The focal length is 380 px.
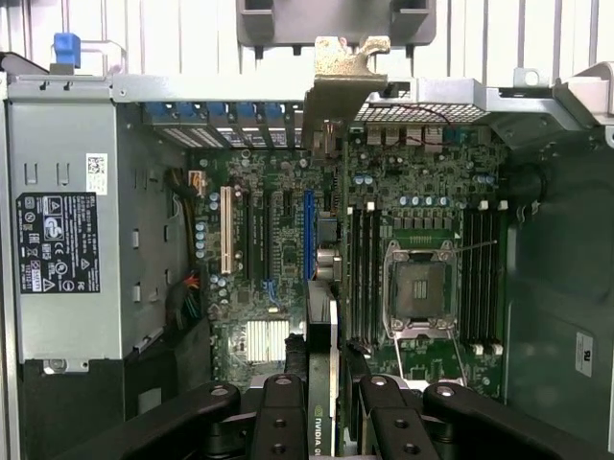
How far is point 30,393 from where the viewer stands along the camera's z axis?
0.240m

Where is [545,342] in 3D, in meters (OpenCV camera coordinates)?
(0.211, 0.096, 0.330)

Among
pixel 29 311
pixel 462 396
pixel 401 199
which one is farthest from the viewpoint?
pixel 401 199

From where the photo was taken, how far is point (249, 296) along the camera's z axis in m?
0.387

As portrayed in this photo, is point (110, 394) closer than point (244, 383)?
Yes

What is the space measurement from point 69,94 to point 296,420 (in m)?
0.238

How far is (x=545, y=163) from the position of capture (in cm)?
32.9

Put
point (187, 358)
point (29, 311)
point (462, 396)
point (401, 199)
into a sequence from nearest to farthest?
1. point (462, 396)
2. point (29, 311)
3. point (187, 358)
4. point (401, 199)

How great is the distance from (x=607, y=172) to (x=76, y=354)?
0.373 m

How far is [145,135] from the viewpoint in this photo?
0.907 ft

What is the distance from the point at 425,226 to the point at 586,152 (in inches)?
5.88

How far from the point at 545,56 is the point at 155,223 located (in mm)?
432

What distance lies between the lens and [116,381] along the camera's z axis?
0.792ft

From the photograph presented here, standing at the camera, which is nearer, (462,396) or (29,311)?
(462,396)

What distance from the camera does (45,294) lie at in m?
0.238

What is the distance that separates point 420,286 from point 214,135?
0.817 ft

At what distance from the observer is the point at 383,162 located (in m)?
0.382

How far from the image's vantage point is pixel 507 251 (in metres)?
0.392

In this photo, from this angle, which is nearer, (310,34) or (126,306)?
(126,306)

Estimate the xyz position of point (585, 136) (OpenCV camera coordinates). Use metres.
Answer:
(0.196, -0.069, 0.261)

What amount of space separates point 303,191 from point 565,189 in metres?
0.227

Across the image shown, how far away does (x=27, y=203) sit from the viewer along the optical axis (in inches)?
9.19

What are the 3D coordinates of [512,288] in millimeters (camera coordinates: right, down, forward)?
(211, 56, 384)
